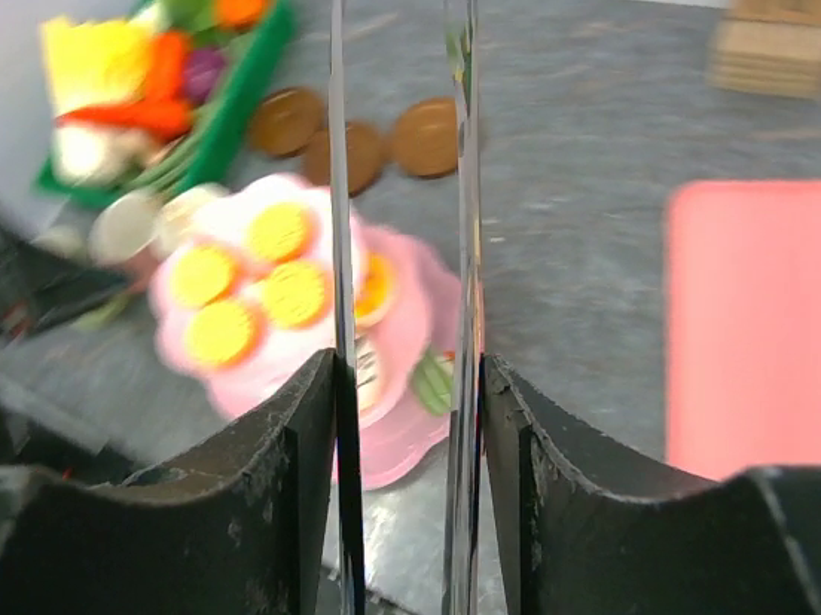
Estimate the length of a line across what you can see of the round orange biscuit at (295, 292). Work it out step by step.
Actual size ~ 4.6 cm
Edges: (295, 260), (295, 327)
Size in the image = 327 - 260 = 67 px
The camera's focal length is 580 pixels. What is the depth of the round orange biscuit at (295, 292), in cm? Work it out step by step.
Distance = focal length * actual size / size in the image = 580 * 4.6 / 67 = 39.8 cm
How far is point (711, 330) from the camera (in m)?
0.511
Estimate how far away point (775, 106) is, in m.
0.584
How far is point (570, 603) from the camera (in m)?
0.068
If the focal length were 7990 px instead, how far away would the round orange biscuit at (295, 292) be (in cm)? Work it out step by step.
Distance = focal length * actual size / size in the image = 7990 * 4.6 / 67 = 548.6 cm
